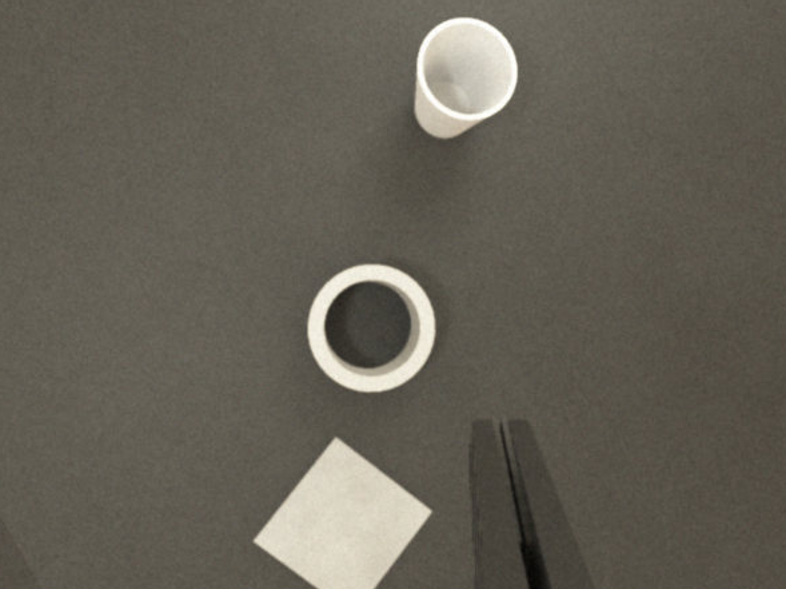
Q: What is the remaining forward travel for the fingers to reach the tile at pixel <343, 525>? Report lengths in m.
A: 0.19 metres
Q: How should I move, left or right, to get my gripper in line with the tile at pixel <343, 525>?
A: left
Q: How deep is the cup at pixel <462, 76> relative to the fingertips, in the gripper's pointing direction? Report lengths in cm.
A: 39 centimetres
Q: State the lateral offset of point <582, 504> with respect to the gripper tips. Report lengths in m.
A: right: 0.14 metres
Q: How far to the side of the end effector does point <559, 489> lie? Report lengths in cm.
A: right: 12 centimetres
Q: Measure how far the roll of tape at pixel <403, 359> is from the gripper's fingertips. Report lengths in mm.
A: 304 millimetres
